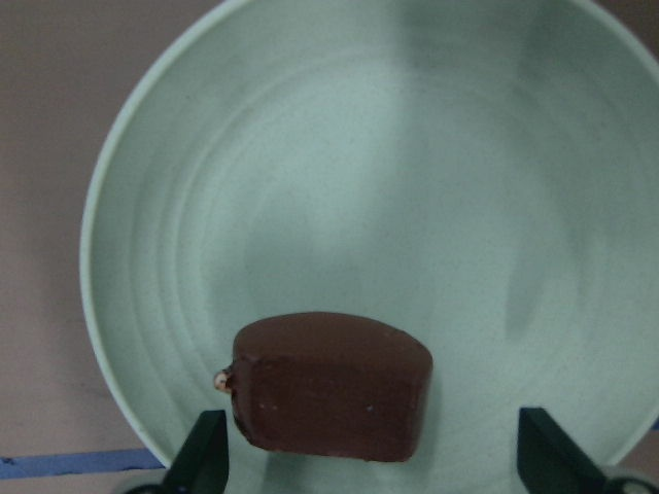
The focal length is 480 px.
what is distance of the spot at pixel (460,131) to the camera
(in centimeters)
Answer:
The depth is 16.0 cm.
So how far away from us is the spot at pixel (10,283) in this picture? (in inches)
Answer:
The spot at pixel (10,283) sits about 6.9 in away.
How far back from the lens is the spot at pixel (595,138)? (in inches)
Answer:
I'd say 6.1 in.
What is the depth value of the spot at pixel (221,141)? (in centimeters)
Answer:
About 15.7 cm.
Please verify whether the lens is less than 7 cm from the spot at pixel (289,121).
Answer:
No
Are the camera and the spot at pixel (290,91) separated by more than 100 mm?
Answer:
Yes
